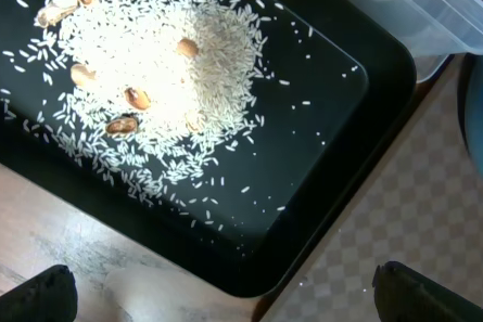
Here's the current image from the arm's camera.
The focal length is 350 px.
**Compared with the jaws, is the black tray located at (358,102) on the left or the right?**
right

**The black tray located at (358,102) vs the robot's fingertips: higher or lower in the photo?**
higher

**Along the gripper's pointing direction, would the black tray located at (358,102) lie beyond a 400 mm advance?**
no

